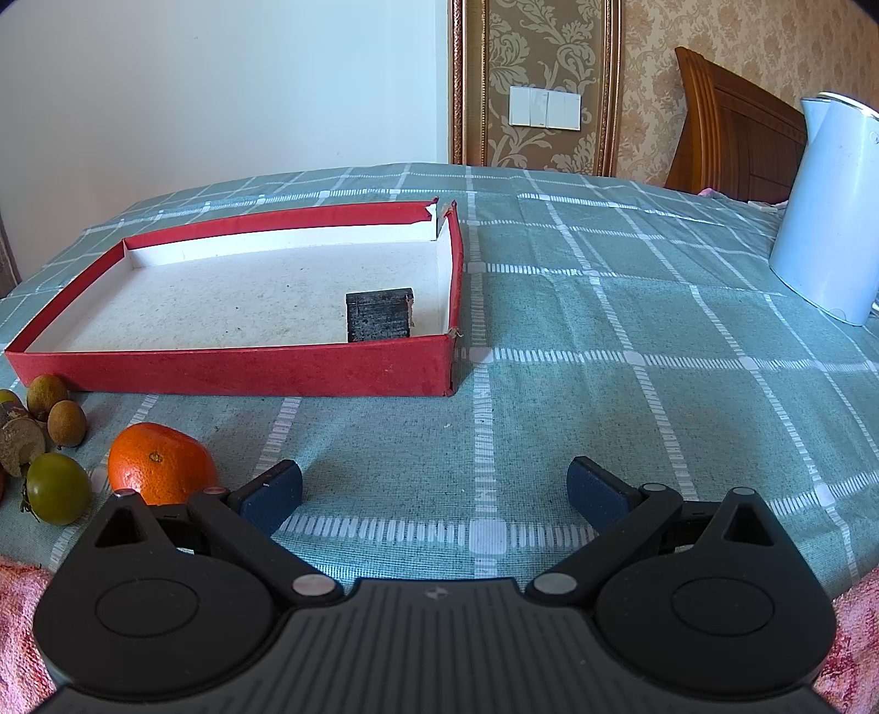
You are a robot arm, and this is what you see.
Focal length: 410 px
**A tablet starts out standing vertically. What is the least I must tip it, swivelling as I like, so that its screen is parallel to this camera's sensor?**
38 deg

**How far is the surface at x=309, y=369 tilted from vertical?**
6 deg

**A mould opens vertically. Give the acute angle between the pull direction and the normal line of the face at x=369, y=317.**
39 deg

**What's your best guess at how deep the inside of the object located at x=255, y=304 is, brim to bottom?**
31 mm

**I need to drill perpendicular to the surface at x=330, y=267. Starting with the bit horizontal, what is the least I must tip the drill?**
87 deg

